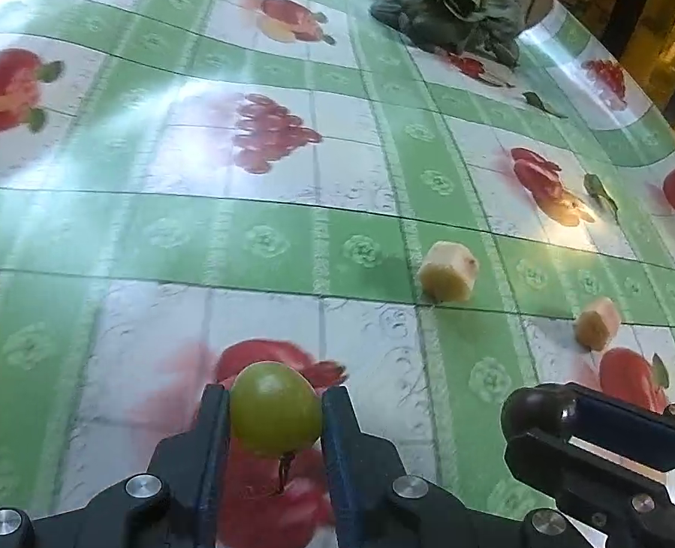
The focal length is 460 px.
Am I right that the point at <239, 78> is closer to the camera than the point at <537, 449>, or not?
No.
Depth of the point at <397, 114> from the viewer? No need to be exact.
~13 inches.
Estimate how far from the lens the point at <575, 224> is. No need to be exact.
~12 inches.
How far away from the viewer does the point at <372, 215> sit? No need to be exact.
~10 inches.
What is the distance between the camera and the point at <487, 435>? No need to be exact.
~7 inches.
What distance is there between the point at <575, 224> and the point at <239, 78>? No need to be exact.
~11 inches.
